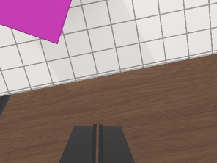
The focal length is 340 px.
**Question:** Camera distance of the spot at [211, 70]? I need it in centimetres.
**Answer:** 100.2 cm.

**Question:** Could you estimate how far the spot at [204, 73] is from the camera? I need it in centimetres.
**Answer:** 100.4 cm.

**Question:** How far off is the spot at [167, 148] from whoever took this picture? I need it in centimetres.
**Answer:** 110.6 cm.

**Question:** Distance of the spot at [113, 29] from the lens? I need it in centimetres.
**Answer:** 23.7 cm.

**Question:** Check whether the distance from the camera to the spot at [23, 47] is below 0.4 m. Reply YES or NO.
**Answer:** YES.

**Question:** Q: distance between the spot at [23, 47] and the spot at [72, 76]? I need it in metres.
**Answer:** 0.041 m.

